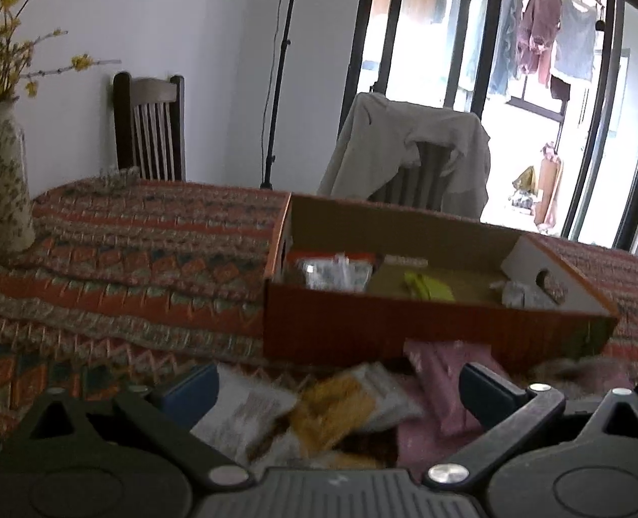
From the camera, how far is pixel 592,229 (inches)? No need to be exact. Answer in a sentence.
Looking through the camera, pixel 592,229 is about 91 inches away.
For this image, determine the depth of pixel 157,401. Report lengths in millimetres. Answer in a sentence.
Pixel 157,401 has a depth from the camera of 92 millimetres.
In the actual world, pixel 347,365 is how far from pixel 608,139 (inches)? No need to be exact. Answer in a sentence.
The segment joining pixel 347,365 and pixel 608,139 has a length of 114 inches.
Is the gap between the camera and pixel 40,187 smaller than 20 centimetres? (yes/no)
No
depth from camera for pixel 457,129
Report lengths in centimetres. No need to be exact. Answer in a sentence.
Pixel 457,129 appears at a camera distance of 116 centimetres.
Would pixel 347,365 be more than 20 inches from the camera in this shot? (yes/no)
No
